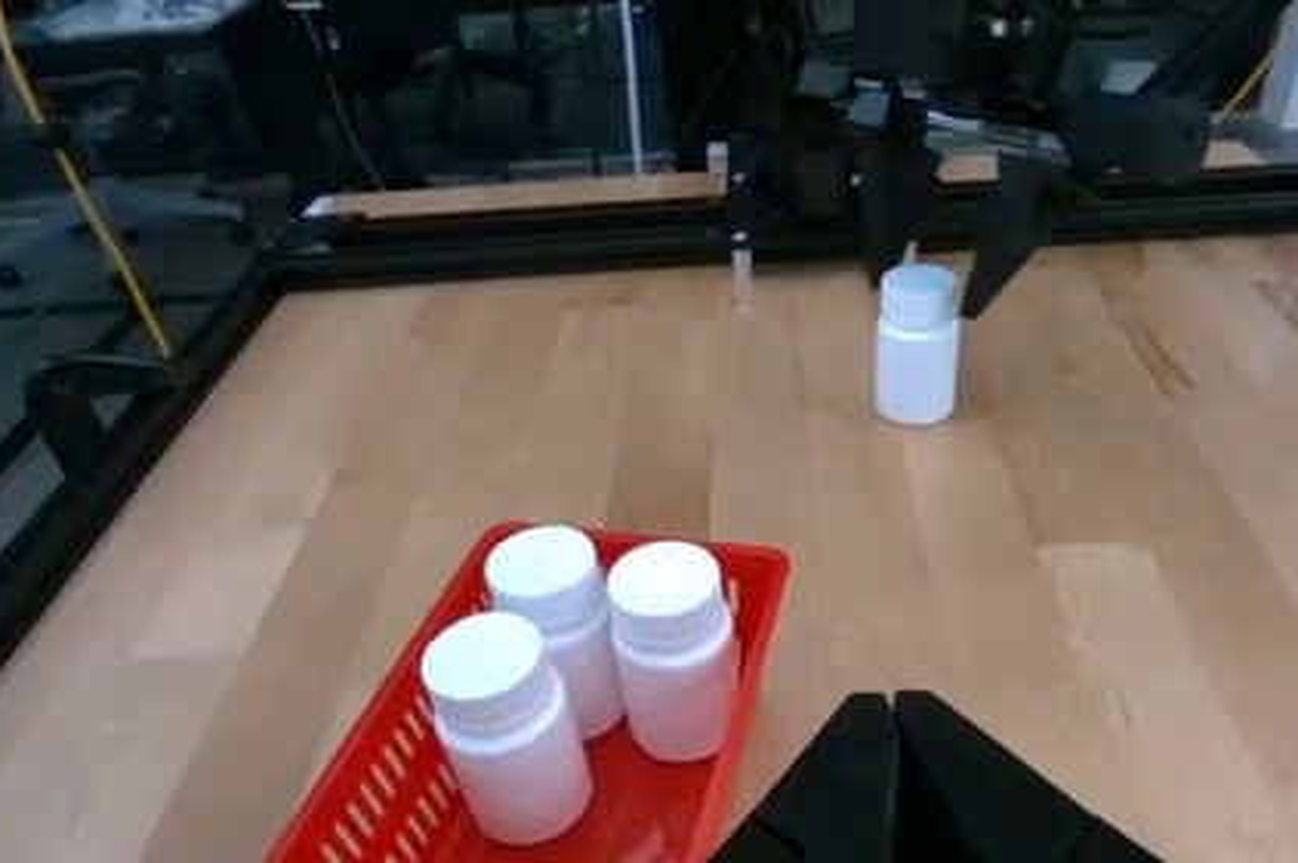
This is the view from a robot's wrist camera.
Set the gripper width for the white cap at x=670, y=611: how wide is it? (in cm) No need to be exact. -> 4 cm
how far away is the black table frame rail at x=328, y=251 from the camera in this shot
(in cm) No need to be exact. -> 69 cm
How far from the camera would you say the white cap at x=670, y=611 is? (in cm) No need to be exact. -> 31 cm
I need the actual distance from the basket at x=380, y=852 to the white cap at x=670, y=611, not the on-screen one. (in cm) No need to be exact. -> 11 cm
